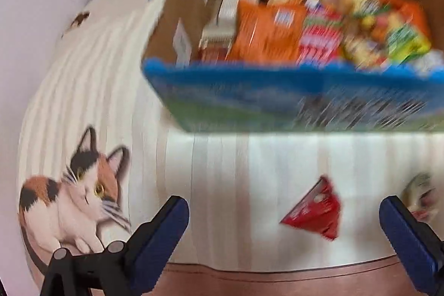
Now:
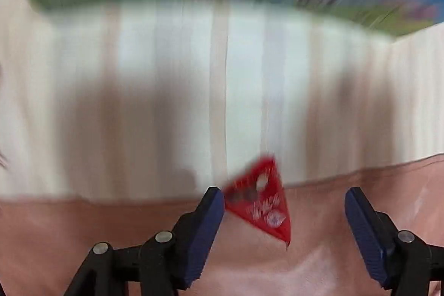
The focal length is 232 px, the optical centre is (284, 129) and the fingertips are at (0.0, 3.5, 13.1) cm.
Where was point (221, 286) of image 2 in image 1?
out of view
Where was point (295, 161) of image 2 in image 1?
[378, 241]
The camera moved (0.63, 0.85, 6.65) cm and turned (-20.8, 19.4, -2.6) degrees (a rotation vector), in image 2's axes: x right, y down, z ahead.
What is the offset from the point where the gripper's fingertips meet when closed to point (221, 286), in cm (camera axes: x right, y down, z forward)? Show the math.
Match in image 1: out of view, so can't triangulate
Depth ≈ 16.9 cm
Right of the camera ≈ -5.7 cm
Down from the camera ≈ 14.3 cm
From the fingertips = (right, down, depth) − fingertips = (-5.7, 14.3, 16.9) − (0.0, 3.5, 13.1) = (-5.7, 10.8, 3.8) cm
Would the fingertips close on that exact spot? no
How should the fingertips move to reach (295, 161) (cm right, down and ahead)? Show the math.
Match in image 1: (378, 241)
Lens distortion: too large to triangulate
Depth ≈ 17.5 cm
Right of the camera = (x − centre x) × depth ÷ focal length = (295 − 284) × 17.5 ÷ 232 = 0.8 cm
Down from the camera = (y − centre y) × depth ÷ focal length = (161 − 129) × 17.5 ÷ 232 = 2.4 cm
From the fingertips = (right, down, depth) − fingertips = (0.8, 2.4, 17.5) − (0.0, 3.5, 13.1) = (0.8, -1.1, 4.4) cm
Would the fingertips close on that exact spot? no
